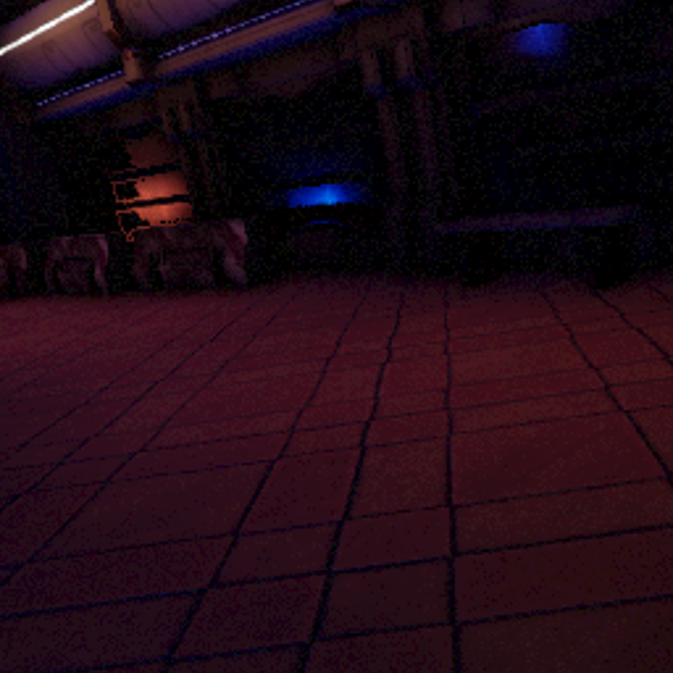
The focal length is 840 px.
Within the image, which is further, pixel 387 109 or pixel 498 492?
pixel 387 109

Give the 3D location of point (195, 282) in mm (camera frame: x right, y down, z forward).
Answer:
(-1887, -695, 12343)

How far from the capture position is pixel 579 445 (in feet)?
12.1

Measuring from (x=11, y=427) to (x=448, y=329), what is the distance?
127 inches

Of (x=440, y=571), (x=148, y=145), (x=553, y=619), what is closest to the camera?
(x=553, y=619)

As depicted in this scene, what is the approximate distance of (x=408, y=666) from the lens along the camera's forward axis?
2.30 meters

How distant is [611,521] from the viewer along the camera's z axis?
290 cm

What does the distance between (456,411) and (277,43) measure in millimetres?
7984

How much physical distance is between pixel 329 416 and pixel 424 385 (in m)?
0.68

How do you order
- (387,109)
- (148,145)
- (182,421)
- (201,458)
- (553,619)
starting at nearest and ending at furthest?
1. (553,619)
2. (201,458)
3. (182,421)
4. (387,109)
5. (148,145)

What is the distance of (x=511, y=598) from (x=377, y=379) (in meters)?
3.06

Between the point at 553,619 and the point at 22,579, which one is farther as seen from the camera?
the point at 22,579

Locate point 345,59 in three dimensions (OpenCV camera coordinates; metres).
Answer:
(0.19, -3.37, 10.81)

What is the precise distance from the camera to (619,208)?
725 centimetres

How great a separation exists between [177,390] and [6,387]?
2.00 metres

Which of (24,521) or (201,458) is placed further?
(201,458)

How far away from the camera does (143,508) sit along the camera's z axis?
3.98 m

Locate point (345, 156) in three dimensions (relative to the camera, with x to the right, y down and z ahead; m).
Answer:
(0.21, -2.40, 11.80)

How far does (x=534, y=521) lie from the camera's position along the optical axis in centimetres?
303

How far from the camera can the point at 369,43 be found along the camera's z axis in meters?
10.2

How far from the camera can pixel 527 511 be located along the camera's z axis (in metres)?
3.13

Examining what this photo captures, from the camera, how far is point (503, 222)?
7962mm

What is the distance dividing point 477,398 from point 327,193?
8002mm
